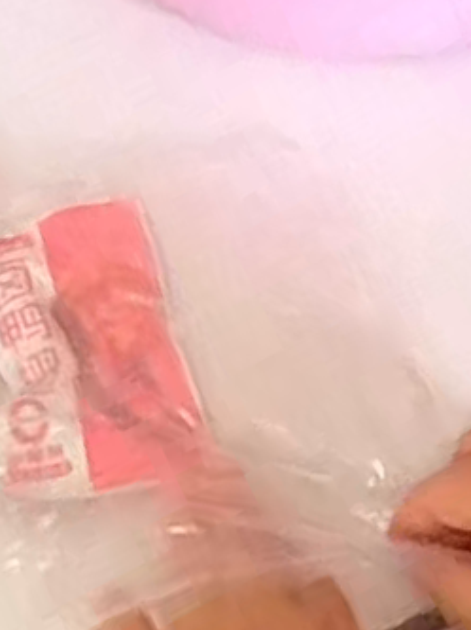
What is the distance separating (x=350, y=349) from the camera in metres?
0.456

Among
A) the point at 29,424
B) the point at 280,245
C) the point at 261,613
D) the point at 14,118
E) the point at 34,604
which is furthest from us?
the point at 14,118

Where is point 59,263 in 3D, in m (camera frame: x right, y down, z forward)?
(-0.071, -0.021, 0.483)

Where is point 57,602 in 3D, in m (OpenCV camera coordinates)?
(-0.057, 0.093, 0.391)

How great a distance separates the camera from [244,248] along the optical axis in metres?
0.482

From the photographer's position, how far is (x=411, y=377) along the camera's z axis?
1.469 feet

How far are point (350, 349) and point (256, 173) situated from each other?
0.093 meters

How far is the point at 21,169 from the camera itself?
1.688 feet

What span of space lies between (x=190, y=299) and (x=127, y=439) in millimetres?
68

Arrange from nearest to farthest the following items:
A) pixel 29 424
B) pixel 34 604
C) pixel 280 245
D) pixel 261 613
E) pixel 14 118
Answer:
pixel 261 613
pixel 34 604
pixel 29 424
pixel 280 245
pixel 14 118

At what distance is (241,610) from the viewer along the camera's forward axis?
0.351 metres

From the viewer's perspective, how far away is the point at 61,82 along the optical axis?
21.32 inches

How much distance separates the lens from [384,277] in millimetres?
477

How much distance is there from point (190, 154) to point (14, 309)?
0.103 metres

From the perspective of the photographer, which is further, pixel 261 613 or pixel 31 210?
pixel 31 210

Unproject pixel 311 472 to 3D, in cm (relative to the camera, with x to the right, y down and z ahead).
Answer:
(2.7, 5.5, 41.3)

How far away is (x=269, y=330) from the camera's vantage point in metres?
0.459

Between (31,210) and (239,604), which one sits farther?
(31,210)

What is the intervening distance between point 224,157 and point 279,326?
87 mm

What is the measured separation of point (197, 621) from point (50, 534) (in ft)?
0.260

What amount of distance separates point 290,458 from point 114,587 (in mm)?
75

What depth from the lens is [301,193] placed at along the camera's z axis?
0.496 meters

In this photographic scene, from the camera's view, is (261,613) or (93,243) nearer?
(261,613)
